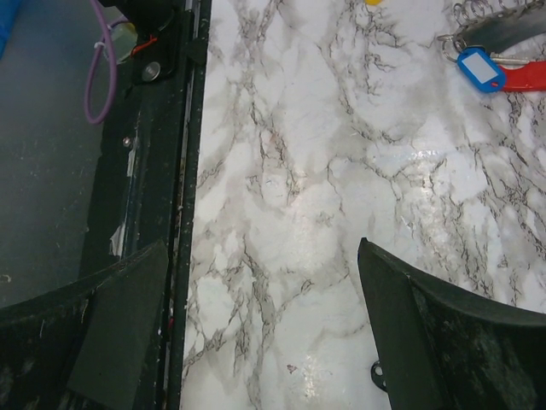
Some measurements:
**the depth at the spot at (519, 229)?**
24.8 cm

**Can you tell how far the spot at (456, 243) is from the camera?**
26.0 cm

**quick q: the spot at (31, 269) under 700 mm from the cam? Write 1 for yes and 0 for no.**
1

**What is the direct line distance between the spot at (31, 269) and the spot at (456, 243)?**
48.5 cm

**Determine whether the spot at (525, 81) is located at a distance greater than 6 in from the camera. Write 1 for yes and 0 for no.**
1

